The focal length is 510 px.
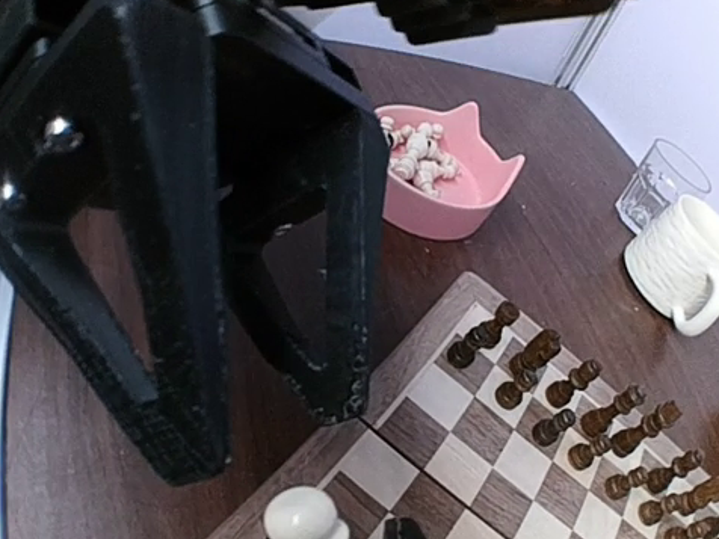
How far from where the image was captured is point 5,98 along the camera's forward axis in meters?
0.08

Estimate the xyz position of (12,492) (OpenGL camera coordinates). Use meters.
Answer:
(-0.162, -0.106, -0.186)

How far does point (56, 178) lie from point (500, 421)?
25.6 centimetres

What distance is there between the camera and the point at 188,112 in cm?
7.4

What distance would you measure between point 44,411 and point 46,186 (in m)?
0.19

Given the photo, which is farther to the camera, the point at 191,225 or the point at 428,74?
the point at 428,74

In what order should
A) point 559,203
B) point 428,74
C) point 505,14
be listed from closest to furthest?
point 505,14, point 559,203, point 428,74

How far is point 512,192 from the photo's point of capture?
1.559 feet

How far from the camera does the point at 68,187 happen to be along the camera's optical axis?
8.6cm

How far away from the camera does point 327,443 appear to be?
234 millimetres

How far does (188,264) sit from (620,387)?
0.38 meters

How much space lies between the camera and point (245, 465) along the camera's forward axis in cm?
23.8

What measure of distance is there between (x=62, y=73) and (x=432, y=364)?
24.8 centimetres

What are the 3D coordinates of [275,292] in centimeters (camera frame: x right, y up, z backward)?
(-2.3, -0.6, -14.1)

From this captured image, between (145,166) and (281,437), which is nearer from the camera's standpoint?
(145,166)

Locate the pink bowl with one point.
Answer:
(453, 187)

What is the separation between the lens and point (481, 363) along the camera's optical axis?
29.7 centimetres

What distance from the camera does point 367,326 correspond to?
4.73 inches
